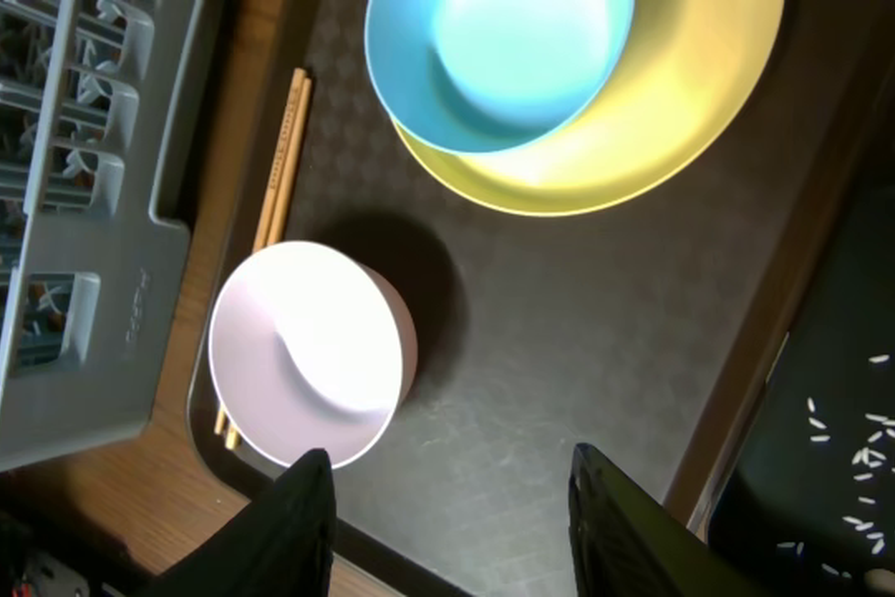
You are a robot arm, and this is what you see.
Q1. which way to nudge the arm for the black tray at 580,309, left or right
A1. right

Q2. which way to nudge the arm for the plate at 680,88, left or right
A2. right

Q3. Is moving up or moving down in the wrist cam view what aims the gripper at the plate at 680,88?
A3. up

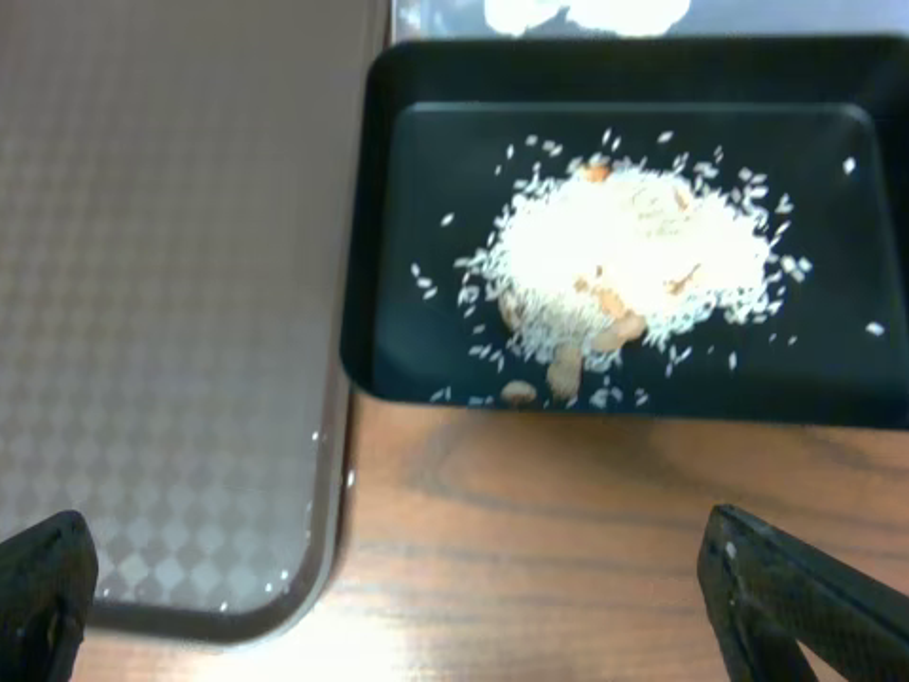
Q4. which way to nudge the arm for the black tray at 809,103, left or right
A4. right

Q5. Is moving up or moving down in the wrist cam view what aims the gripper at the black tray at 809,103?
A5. up

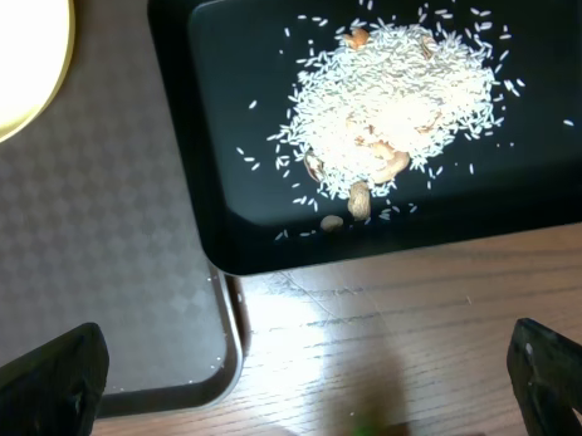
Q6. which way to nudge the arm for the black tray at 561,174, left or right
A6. right

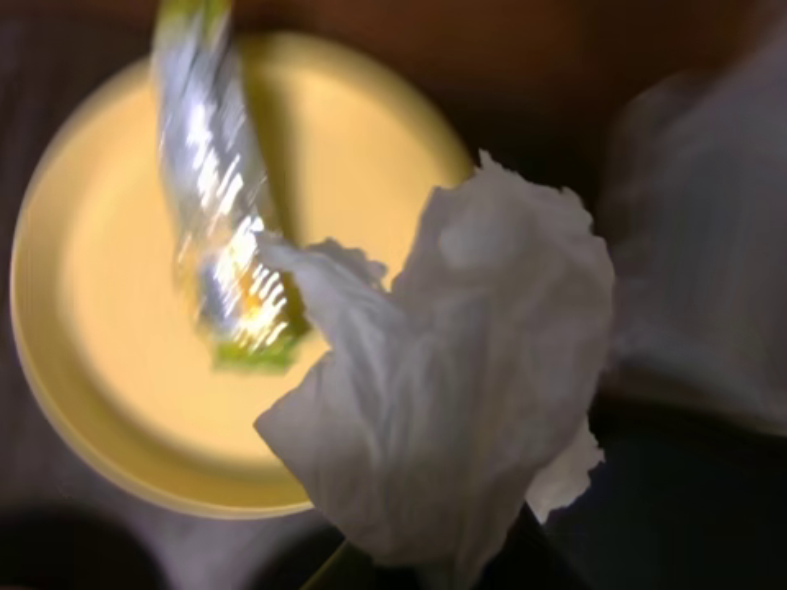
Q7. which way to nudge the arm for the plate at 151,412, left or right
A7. left

